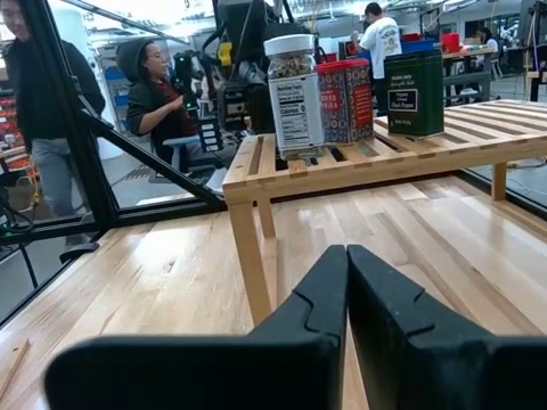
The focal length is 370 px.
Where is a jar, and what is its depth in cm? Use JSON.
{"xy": [287, 49], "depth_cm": 33.5}
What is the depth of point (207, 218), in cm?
73.7
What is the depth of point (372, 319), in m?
0.077
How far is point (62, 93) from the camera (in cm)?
65.9
